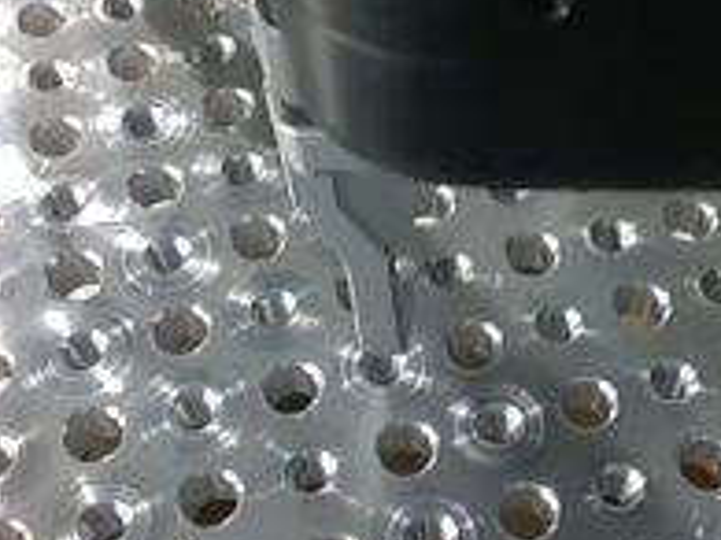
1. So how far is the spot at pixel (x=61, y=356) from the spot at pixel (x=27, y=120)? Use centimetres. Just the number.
4.8
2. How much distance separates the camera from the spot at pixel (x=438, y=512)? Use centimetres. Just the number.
16.0
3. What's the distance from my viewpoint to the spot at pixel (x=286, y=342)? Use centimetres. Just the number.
17.7
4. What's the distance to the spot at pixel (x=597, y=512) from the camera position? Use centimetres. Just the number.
15.8
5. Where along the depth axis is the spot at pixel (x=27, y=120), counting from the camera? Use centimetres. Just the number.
20.3
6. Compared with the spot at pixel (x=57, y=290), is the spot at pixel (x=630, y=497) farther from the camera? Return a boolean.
false
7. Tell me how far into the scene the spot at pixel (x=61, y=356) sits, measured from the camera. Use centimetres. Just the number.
17.8
